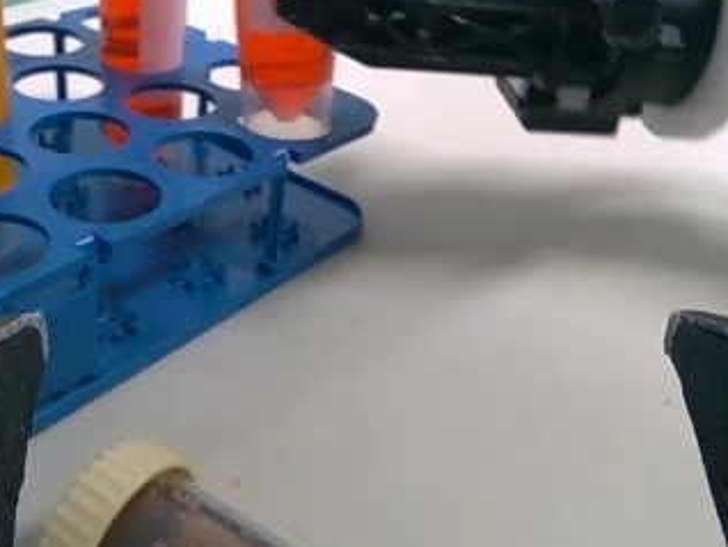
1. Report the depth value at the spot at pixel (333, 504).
20.8cm.
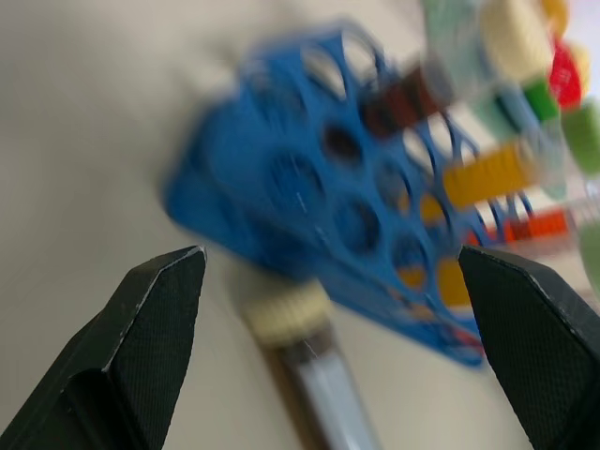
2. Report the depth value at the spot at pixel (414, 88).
16.2cm.
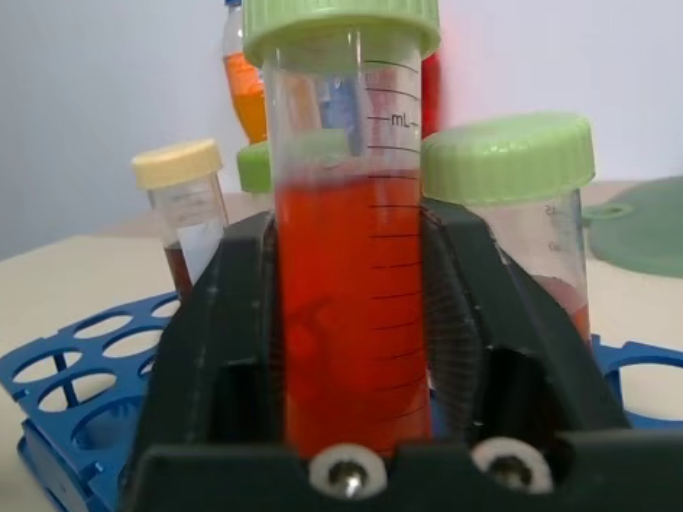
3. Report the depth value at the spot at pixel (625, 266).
34.4cm.
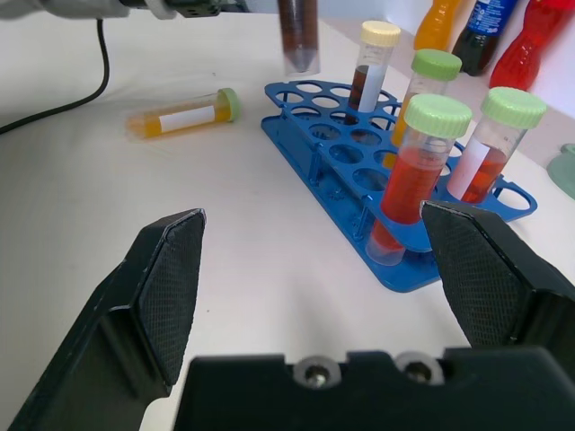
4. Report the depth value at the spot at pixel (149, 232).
7.9cm.
